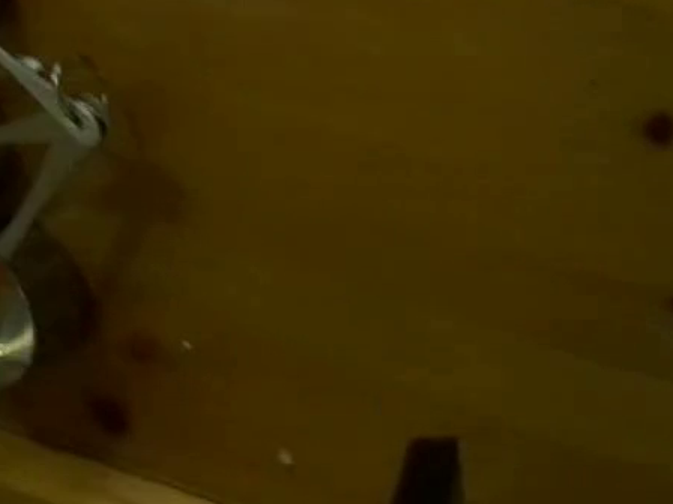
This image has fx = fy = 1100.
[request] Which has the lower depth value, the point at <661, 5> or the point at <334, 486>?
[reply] The point at <661, 5>
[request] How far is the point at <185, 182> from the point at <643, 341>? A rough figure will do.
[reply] About 228 millimetres
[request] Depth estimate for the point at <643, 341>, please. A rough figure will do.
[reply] About 458 millimetres
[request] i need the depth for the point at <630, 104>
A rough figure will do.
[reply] About 424 millimetres
